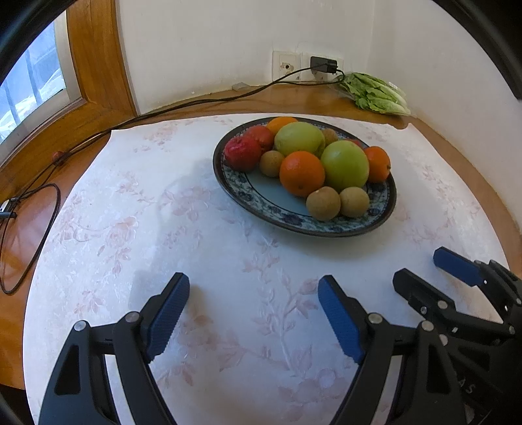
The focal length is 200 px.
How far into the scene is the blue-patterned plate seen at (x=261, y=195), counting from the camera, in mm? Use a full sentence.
From the lens, the blue-patterned plate seen at (x=261, y=195) is about 159 mm away.

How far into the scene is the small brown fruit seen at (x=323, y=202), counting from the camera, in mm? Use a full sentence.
From the lens, the small brown fruit seen at (x=323, y=202) is about 132 mm away.

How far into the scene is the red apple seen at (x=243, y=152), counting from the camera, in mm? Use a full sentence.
From the lens, the red apple seen at (x=243, y=152) is about 154 mm away.

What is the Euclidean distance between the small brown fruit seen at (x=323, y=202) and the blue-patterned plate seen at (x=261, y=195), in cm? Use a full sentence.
Between the small brown fruit seen at (x=323, y=202) and the blue-patterned plate seen at (x=261, y=195), the distance is 5.0 cm.

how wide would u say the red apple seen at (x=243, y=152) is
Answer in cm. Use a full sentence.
The real width of the red apple seen at (x=243, y=152) is roughly 3.1 cm.

